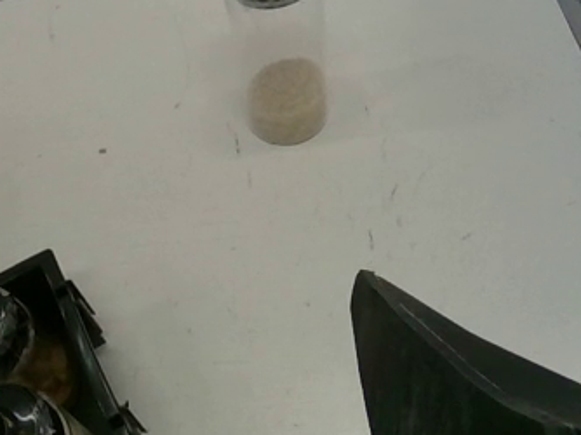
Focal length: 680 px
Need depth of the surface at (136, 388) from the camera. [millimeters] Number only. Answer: 439
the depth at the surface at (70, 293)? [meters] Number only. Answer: 0.39
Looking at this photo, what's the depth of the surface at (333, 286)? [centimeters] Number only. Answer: 47
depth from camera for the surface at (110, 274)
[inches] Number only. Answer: 19
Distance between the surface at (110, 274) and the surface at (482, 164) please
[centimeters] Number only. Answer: 28
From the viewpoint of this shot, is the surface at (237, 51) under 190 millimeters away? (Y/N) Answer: N
